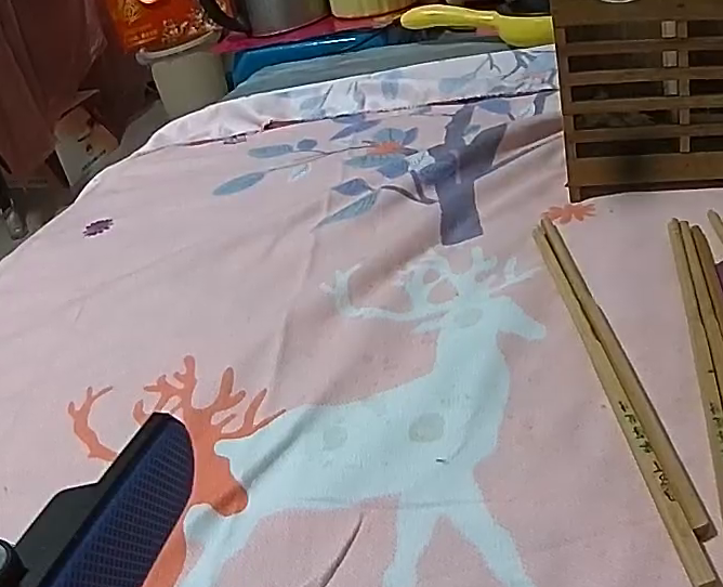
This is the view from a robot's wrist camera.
Find the depth of the slatted wooden utensil holder at (681, 79). Reply in plain English. Approximately 0.318 metres.
Find the depth of the pink deer-print tablecloth at (356, 447). Reply in plain English. Approximately 0.238 metres.
Find the depth of the surface at (170, 64). Reply in plain English. Approximately 1.953 metres.
Find the depth of the surface at (477, 62). Reply in plain English. Approximately 0.616 metres.
Find the depth of the surface at (606, 429). Reply in plain English. Approximately 0.219 metres.
Find the depth of the surface at (37, 501). Reply in plain English. Approximately 0.239 metres.
What's the range from the camera to the surface at (574, 500)? Reply in plain English. It's about 0.198 metres away.
